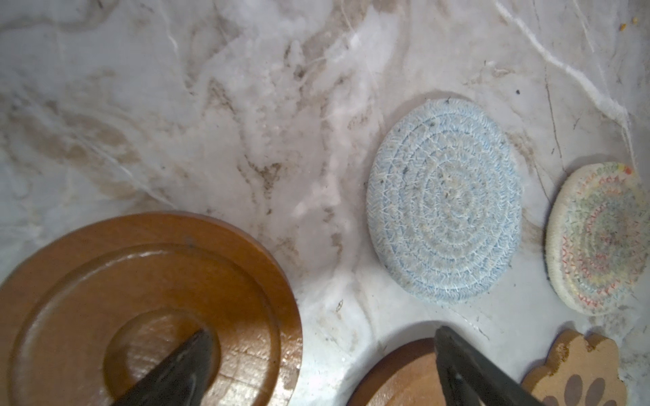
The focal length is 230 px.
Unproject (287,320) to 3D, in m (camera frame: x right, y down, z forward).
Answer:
(-0.014, 0.043, 0.099)

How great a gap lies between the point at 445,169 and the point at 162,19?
14.6 cm

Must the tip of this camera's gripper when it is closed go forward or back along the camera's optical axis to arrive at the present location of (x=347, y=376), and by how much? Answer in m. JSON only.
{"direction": "forward", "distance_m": 0.026}

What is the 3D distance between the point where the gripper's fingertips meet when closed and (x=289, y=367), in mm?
20

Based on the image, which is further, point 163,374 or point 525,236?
point 525,236

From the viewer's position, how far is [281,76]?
0.338 feet

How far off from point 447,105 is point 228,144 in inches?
4.53

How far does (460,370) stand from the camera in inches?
2.99

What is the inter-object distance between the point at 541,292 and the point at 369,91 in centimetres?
17.5

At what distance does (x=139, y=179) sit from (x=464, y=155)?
16.1 centimetres

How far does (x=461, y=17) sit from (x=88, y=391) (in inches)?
9.37

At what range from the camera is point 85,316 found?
0.268ft

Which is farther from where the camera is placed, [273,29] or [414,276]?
[414,276]

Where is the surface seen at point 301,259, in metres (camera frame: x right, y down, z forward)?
(-0.010, 0.021, 0.110)

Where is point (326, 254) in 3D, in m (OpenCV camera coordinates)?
(0.003, 0.019, 0.114)

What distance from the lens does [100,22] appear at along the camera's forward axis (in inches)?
3.33

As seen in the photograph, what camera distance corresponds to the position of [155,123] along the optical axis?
0.09 metres

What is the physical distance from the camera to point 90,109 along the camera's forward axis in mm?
85

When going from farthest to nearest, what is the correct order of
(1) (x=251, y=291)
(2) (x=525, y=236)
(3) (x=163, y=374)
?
(2) (x=525, y=236) → (1) (x=251, y=291) → (3) (x=163, y=374)

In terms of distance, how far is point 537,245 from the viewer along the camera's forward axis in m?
0.16

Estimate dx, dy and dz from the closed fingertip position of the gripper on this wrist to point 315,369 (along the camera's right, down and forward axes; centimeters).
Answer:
(-0.2, 2.2, 2.1)

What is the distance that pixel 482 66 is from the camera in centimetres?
13.4

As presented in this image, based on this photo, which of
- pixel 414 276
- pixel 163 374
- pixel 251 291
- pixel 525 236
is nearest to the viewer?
pixel 163 374

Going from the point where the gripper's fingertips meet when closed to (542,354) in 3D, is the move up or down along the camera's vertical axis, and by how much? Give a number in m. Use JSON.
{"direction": "down", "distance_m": 0.043}

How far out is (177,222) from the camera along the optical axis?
0.09m

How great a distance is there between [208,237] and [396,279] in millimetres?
92

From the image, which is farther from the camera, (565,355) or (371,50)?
(565,355)
